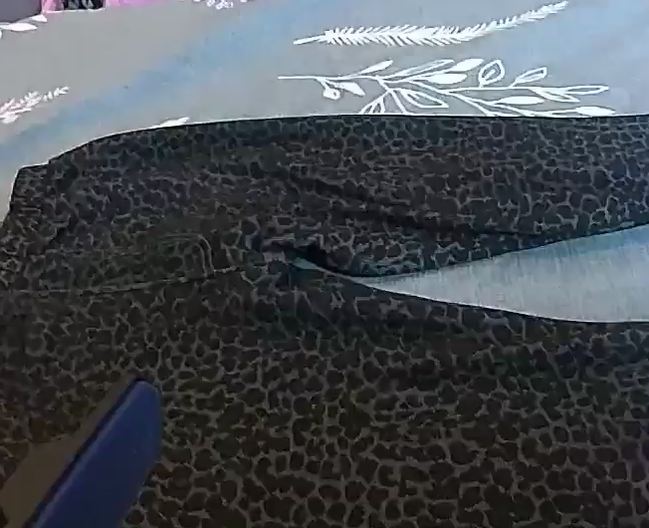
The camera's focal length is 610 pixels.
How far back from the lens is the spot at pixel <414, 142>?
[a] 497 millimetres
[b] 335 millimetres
[a] 497 millimetres
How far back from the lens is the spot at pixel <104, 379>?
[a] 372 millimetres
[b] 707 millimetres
[a] 372 millimetres
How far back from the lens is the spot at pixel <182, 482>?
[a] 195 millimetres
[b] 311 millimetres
[b] 311 millimetres
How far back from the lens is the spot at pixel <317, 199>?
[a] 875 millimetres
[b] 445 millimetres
[b] 445 millimetres
